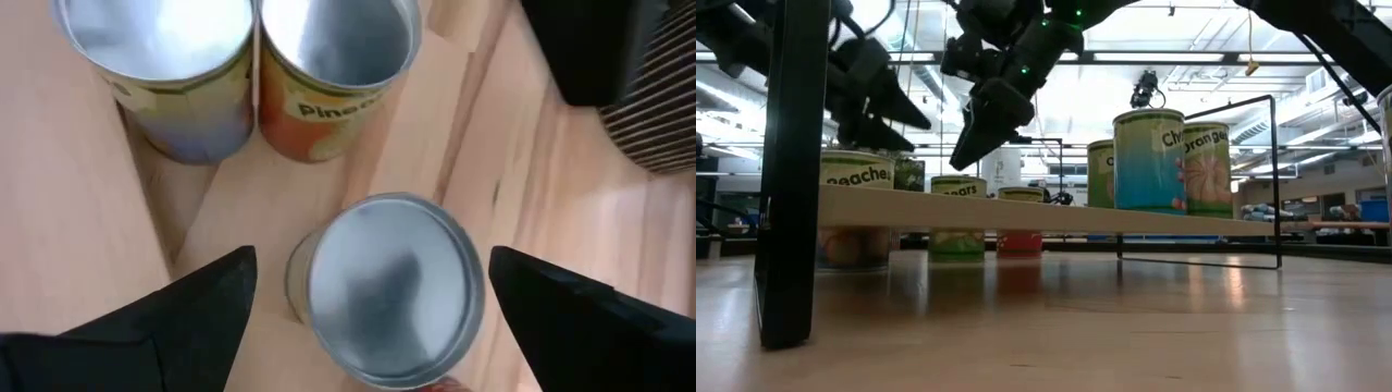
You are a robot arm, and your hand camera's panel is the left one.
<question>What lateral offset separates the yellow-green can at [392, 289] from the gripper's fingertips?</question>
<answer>0.5cm right</answer>
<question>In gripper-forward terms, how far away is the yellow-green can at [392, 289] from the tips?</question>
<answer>about 0.7cm</answer>
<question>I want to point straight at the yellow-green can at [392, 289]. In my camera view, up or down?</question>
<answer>down</answer>
